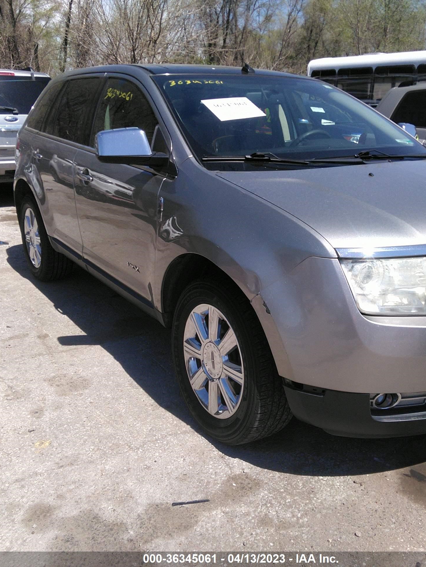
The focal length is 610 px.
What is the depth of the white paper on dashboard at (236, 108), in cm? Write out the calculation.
Edges: (201, 100), (265, 115)
True size: about 37.8 cm
Size in pixels = sqrt((265 - 201)^2 + (115 - 100)^2) = 66 px
Distance = focal length * true size / size in pixels = 610 * 37.8 / 66 = 349.4 cm
